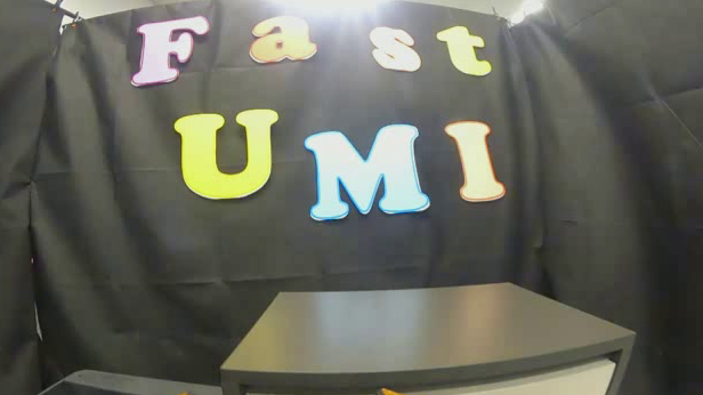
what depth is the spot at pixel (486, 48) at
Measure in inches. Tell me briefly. The spot at pixel (486, 48) sits 49.0 inches from the camera.
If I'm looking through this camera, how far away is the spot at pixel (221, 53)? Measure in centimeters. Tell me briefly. The depth of the spot at pixel (221, 53) is 114.4 centimeters.
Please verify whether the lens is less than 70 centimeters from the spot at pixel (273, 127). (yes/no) No
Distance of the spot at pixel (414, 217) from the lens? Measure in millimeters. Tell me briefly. From the lens, the spot at pixel (414, 217) is about 1084 millimeters away.
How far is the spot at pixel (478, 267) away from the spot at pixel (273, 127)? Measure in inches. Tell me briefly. Straight-line distance, the spot at pixel (478, 267) to the spot at pixel (273, 127): 31.2 inches.
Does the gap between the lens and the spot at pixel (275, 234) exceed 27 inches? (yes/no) Yes
